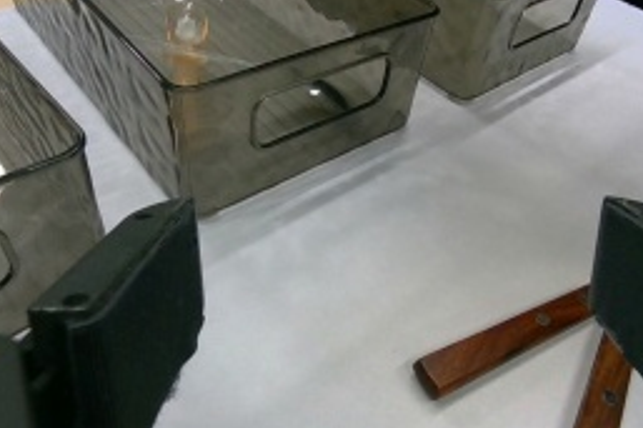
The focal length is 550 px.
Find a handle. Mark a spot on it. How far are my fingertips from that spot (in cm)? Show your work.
Where the fingertips would meet: pixel (401, 226), depth ≈ 11.4 cm
Handle: pixel (596, 426), depth ≈ 20.1 cm
Ahead = object depth − fingertip depth = 20.1 − 11.4 = 8.7 cm
Right of the fingertips ≈ 8.0 cm
Down from the fingertips ≈ 8.0 cm
Total distance = √(ahead² + right² + down²) = √(8.7² + 8.0² + 8.0²) = 14.3 cm
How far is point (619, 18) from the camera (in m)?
0.493
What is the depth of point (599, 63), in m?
0.428
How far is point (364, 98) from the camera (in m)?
0.319
